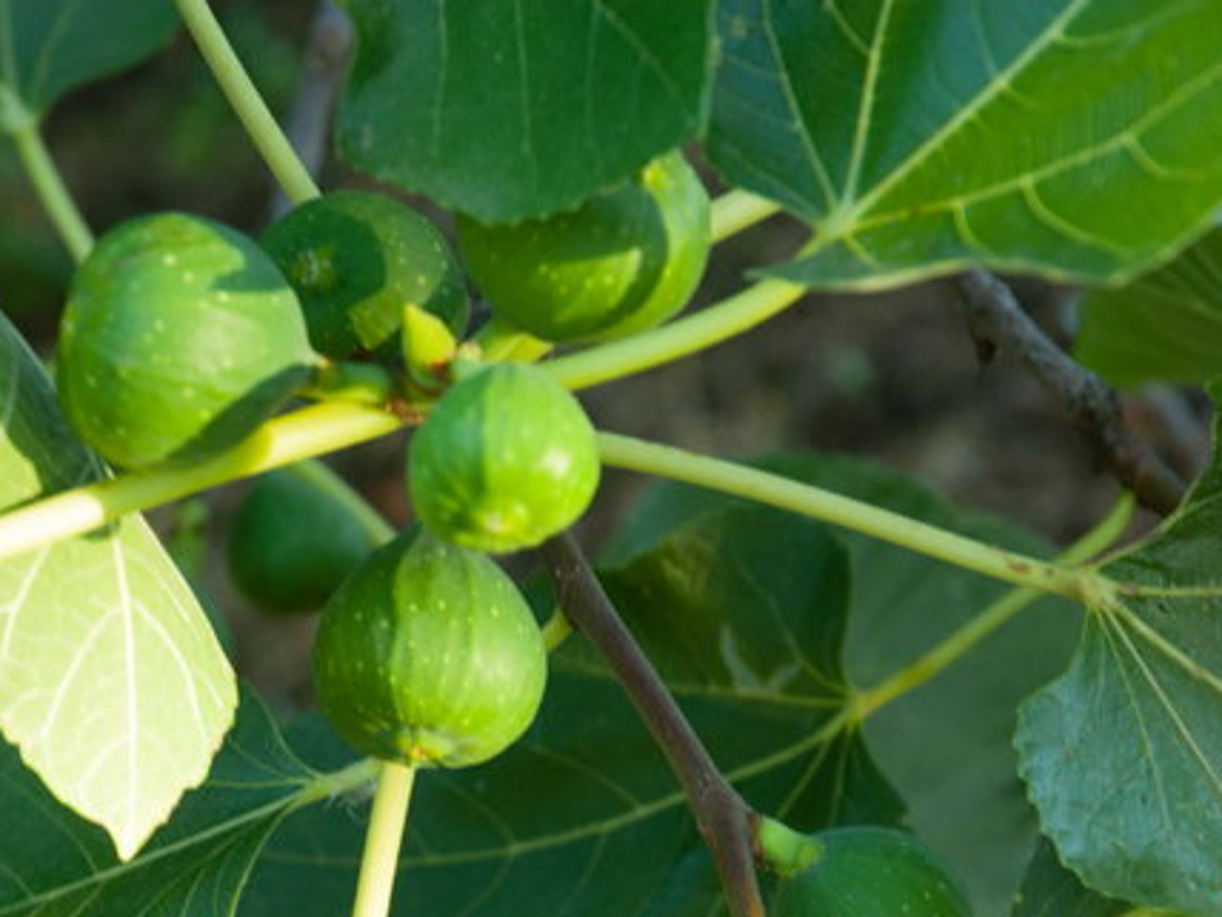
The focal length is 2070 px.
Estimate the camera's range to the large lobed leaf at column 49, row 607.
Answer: 9.6 in
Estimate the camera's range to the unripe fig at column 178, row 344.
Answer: 9.0 in
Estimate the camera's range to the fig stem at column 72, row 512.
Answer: 9.3 in
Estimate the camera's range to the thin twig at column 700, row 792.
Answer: 11.6 in
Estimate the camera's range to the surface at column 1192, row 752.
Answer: 11.2 in
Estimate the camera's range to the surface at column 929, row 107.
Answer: 10.2 in
